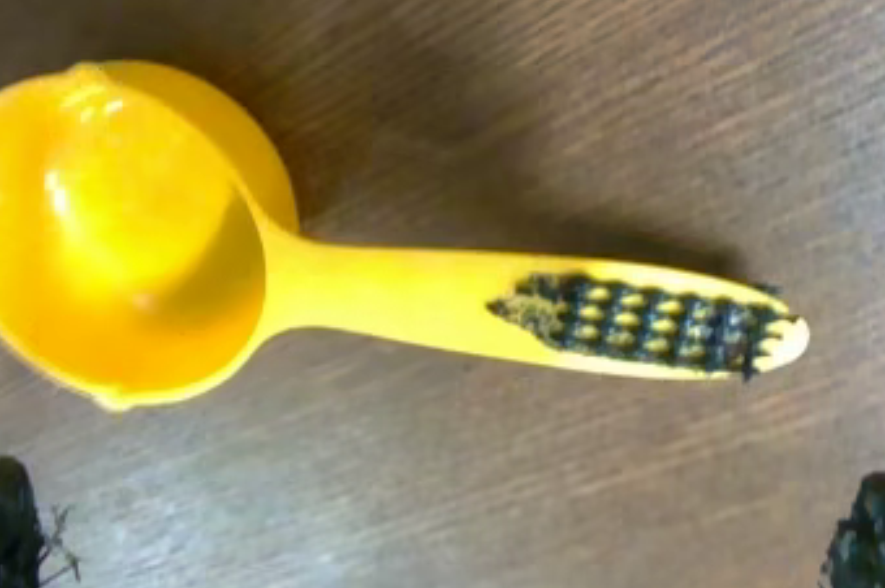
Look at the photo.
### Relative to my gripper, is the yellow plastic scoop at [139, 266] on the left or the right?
left

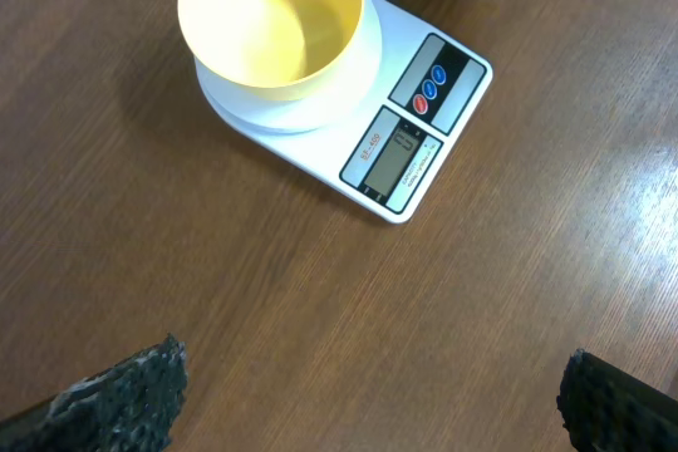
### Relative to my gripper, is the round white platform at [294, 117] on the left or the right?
left

